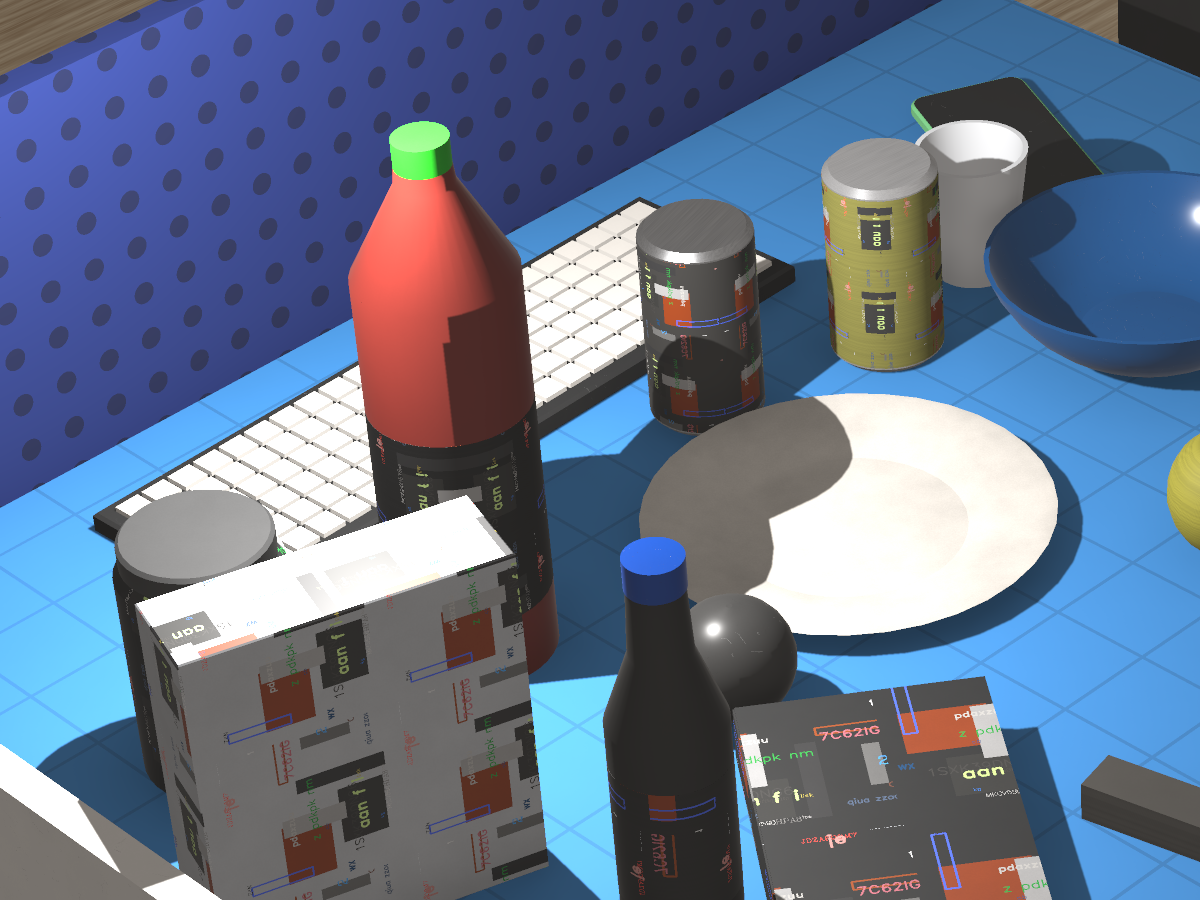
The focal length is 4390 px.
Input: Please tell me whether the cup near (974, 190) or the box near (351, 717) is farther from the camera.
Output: the cup
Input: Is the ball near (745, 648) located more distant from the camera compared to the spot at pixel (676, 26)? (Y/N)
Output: N
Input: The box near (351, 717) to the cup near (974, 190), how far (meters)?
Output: 0.64 m
